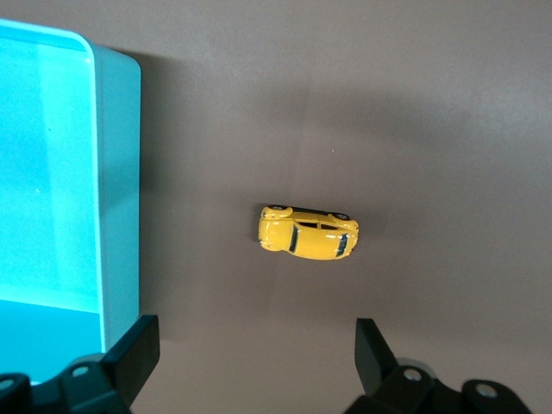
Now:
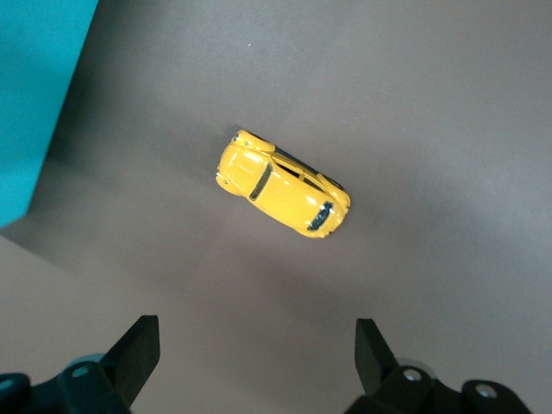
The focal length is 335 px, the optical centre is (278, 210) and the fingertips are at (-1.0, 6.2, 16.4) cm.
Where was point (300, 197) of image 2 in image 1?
[323, 239]
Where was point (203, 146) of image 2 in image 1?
[243, 225]
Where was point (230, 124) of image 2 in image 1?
[255, 204]
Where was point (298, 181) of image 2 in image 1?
[318, 230]
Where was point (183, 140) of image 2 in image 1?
[227, 227]
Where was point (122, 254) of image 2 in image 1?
[214, 316]
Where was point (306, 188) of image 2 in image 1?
[325, 232]
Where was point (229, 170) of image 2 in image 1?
[268, 237]
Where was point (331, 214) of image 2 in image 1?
[348, 238]
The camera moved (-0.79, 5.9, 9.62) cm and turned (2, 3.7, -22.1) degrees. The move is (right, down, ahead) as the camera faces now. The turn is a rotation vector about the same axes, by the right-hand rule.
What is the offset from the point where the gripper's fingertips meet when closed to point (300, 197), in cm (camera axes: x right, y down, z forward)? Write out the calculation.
Match in image 1: (323, 239)
Lens distortion: small
Without the rotation = (323, 239) rotated by (-2, -3.7, 22.1) degrees = (285, 261)
Parallax in y = 261 - 197 = 64 px
Pixels from centre = 261 - 210 = 51 px
Depth = (focal length * move down - pixels from centre * move ahead) / parallax = (335 * 5.9 - 51 * 9.62) / 64 = (1976.5 - 490.62) / 64 = 1485.88 / 64 = 23.2 cm
Right of the camera = (x - centre x) * depth / focal length = (300 - 278) * 23.2 / 335 = 1.5 cm
Down from the camera = (y - centre y) * depth / focal length = (197 - 210) * 23.2 / 335 = -0.9 cm
From the fingertips = (right, down, depth) - fingertips = (1.5, -0.9, 23.2) - (-1.0, 6.2, 16.4) = (2.5, -7.1, 6.8) cm
Between the fingers? no
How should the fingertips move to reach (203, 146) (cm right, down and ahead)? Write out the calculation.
Match in image 1: (243, 225)
Lens distortion: small
Without the rotation = (243, 225) rotated by (-2, -3.7, 22.1) degrees = (216, 218)
Parallax in y = 218 - 146 = 72 px
Pixels from centre = 218 - 210 = 8 px
Depth = (focal length * move down - pixels from centre * move ahead) / parallax = (335 * 5.9 - 8 * 9.62) / 72 = (1976.5 - 76.96) / 72 = 1899.54 / 72 = 26.4 cm
Right of the camera = (x - centre x) * depth / focal length = (203 - 278) * 26.4 / 335 = -5.9 cm
Down from the camera = (y - centre y) * depth / focal length = (146 - 210) * 26.4 / 335 = -5.0 cm
From the fingertips = (right, down, depth) - fingertips = (-5.9, -5.0, 26.4) - (-1.0, 6.2, 16.4) = (-4.9, -11.2, 10.0) cm
Between the fingers? no
